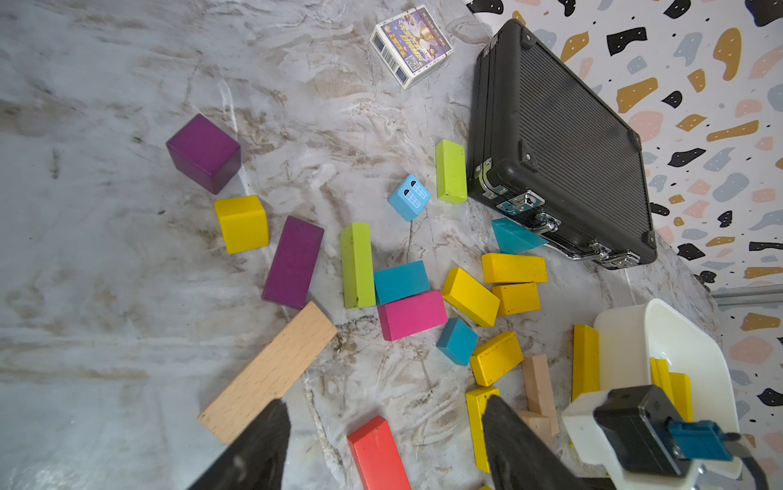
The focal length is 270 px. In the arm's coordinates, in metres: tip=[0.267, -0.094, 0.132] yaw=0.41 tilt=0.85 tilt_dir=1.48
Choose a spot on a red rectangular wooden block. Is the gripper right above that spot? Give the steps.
Red rectangular wooden block: at (377, 454)
Where the gripper would land: (305, 369)
Gap right in the picture ~ 0.050 m
Gap up in the picture ~ -0.055 m
Picture right, in the arm's axes = (cos(yaw), sin(yaw)) = (cos(0.41), sin(0.41)) = (0.917, 0.399)
Picture up, in the arm's axes = (-sin(yaw), cos(yaw)) = (-0.399, 0.917)
Move = gap right * picture right + gap up * picture up = 0.050 * (0.917, 0.399) + (-0.055) * (-0.399, 0.917) = (0.068, -0.030) m
New position = tip + move = (0.267, -0.094) + (0.068, -0.030) = (0.335, -0.124) m
Distance to move = sqrt(0.068**2 + (-0.030)**2) = 0.074 m
Lined up (within 0.02 m)? 0.074 >= 0.02, so no
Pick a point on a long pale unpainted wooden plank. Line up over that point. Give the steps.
Long pale unpainted wooden plank: at (271, 373)
Where the gripper would land: (305, 369)
Gap right in the picture ~ -0.025 m
Gap up in the picture ~ 0.000 m
Picture right, in the arm's axes = (cos(yaw), sin(yaw)) = (cos(0.41), sin(0.41)) = (0.917, 0.399)
Picture up, in the arm's axes = (-sin(yaw), cos(yaw)) = (-0.399, 0.917)
Move = gap right * picture right + gap up * picture up = -0.025 * (0.917, 0.399) + 0.000 * (-0.399, 0.917) = (-0.023, -0.010) m
New position = tip + move = (0.267, -0.094) + (-0.023, -0.010) = (0.244, -0.104) m
Distance to move = sqrt((-0.023)**2 + (-0.010)**2) = 0.025 m
Lined up before moving (within 0.02 m)? 0.025 >= 0.02, so no
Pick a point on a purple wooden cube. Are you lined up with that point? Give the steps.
Purple wooden cube: at (203, 152)
Where the gripper would land: (305, 369)
Gap right in the picture ~ -0.078 m
Gap up in the picture ~ 0.126 m
Picture right, in the arm's axes = (cos(yaw), sin(yaw)) = (cos(0.41), sin(0.41)) = (0.917, 0.399)
Picture up, in the arm's axes = (-sin(yaw), cos(yaw)) = (-0.399, 0.917)
Move = gap right * picture right + gap up * picture up = -0.078 * (0.917, 0.399) + 0.126 * (-0.399, 0.917) = (-0.122, 0.084) m
New position = tip + move = (0.267, -0.094) + (-0.122, 0.084) = (0.145, -0.010) m
Distance to move = sqrt((-0.122)**2 + 0.084**2) = 0.148 m
Lined up (within 0.02 m)? 0.148 >= 0.02, so no
